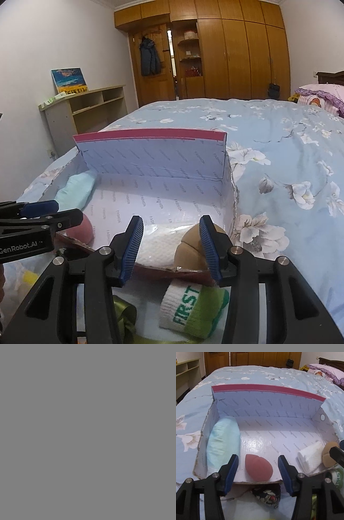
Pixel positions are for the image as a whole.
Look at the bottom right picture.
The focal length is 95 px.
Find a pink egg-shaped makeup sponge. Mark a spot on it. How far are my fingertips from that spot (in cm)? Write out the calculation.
Where the fingertips would meet: pixel (257, 457), depth ≈ 13.1 cm
Pink egg-shaped makeup sponge: pixel (258, 468), depth ≈ 13.5 cm
Ahead = object depth − fingertip depth = 13.5 − 13.1 = 0.4 cm
Right of the fingertips ≈ 0.2 cm
Down from the fingertips ≈ 1.9 cm
Distance = √(ahead² + right² + down²) = √(0.4² + 0.2² + 1.9²) = 2.0 cm
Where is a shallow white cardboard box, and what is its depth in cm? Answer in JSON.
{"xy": [292, 425], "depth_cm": 23.5}
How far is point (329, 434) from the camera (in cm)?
19.0
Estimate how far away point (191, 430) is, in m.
0.200
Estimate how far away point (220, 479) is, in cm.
7.2
